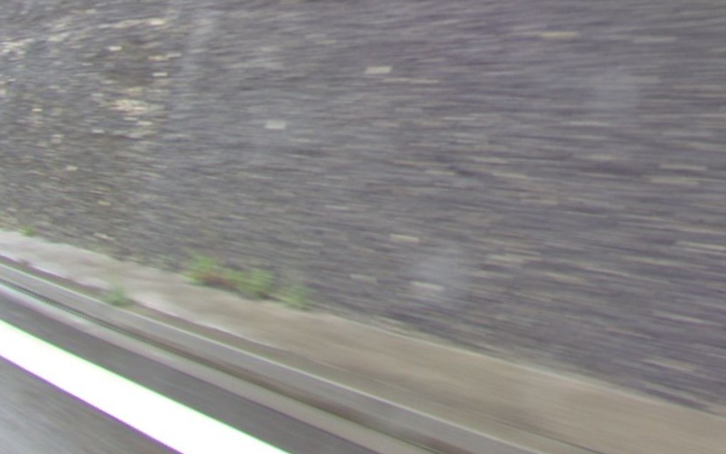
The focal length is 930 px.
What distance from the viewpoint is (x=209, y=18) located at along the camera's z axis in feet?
27.1

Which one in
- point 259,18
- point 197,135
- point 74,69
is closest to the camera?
point 259,18

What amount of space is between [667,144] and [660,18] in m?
0.70

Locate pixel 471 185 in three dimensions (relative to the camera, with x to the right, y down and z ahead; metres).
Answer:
(0.62, -0.22, 5.29)

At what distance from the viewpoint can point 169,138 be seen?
27.6 feet

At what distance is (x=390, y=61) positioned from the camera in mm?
6042

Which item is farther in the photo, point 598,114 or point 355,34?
point 355,34

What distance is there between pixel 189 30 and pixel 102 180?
1.70 m

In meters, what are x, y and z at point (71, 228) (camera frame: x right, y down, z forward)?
(-2.73, -0.03, 9.62)

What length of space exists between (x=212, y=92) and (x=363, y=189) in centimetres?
242

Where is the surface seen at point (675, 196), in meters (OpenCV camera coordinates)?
(1.45, -0.13, 4.19)

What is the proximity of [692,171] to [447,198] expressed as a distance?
65.3 inches

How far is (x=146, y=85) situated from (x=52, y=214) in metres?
1.96

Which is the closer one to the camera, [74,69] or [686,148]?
[686,148]

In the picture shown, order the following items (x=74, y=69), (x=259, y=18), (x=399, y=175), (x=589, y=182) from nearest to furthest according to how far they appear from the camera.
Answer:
(x=589, y=182)
(x=399, y=175)
(x=259, y=18)
(x=74, y=69)

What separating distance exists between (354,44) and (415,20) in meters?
0.64

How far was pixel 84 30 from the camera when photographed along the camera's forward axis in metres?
10.5

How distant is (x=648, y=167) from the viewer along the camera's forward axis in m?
4.37

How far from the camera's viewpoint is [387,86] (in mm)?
6282

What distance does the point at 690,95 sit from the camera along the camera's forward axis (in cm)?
424

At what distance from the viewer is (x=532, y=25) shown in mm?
5146

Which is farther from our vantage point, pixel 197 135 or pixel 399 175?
pixel 197 135

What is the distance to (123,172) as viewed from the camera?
8.95 metres
